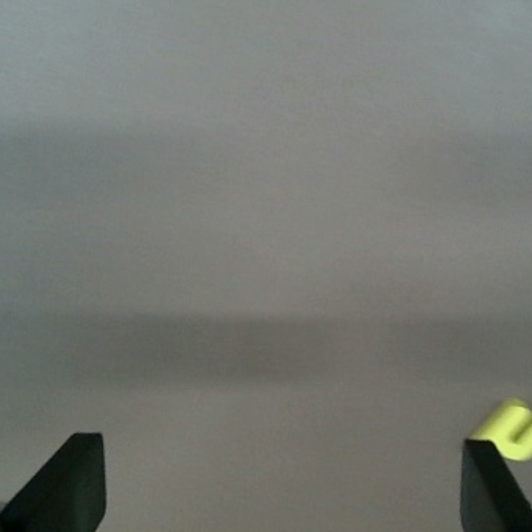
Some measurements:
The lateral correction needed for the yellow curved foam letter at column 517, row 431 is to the right.
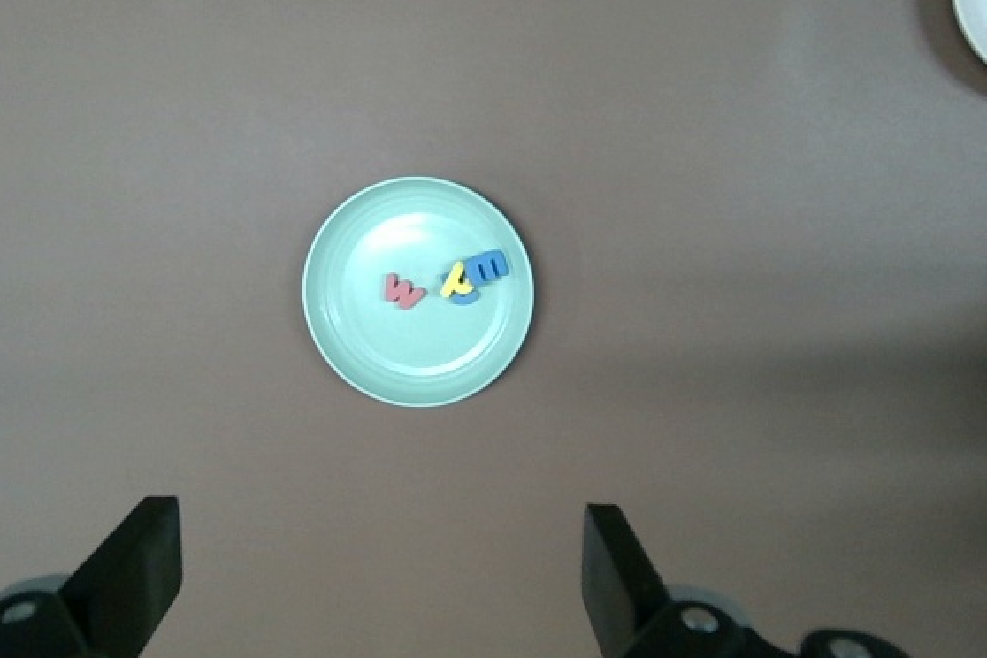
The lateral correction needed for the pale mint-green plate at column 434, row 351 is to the right.
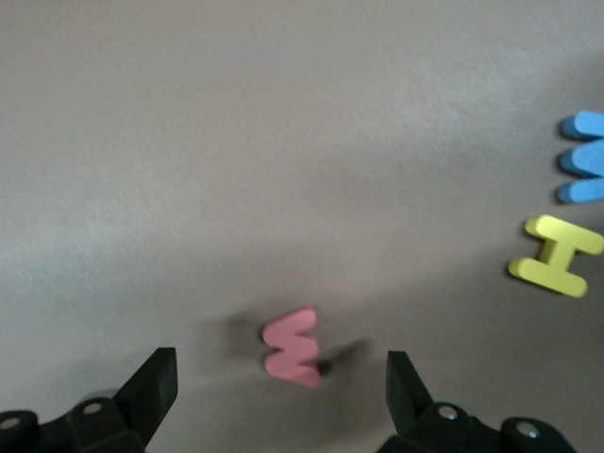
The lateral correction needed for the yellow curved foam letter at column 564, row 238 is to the right.
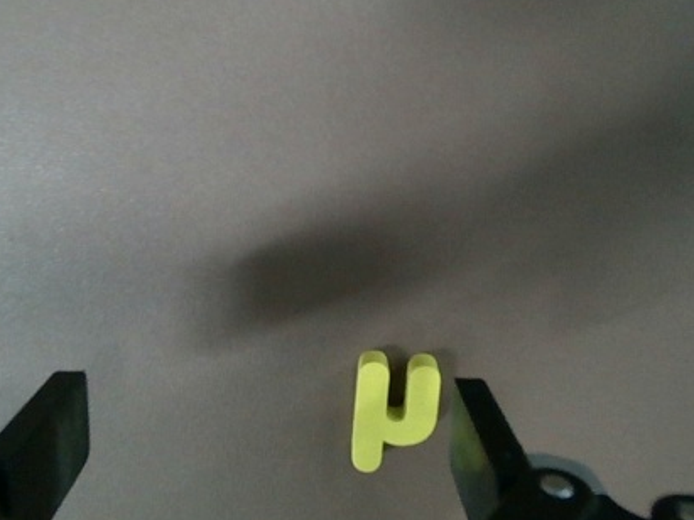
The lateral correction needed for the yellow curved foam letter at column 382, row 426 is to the right.
